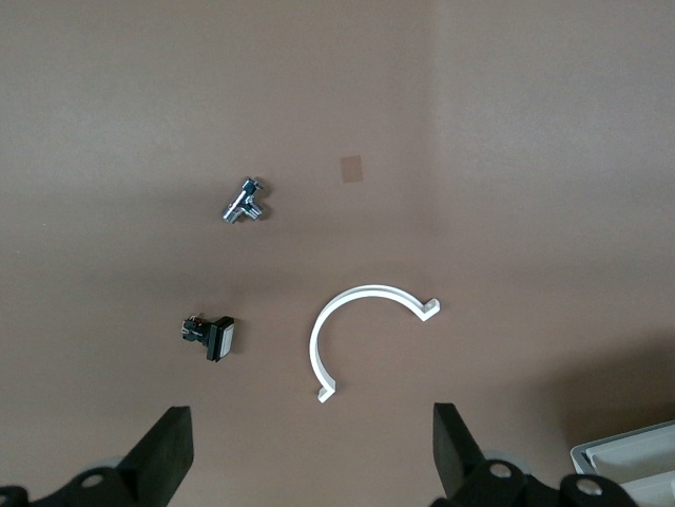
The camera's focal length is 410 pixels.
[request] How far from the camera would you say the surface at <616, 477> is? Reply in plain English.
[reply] The depth is 0.508 m.
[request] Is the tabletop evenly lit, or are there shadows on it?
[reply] Soft shadows, darkest at lower right
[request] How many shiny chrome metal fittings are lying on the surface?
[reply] There is one shiny metal fitting.
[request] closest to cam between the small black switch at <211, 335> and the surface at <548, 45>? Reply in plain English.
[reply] The surface at <548, 45> is nearer the lens.
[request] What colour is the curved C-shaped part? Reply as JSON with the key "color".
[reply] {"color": "white"}
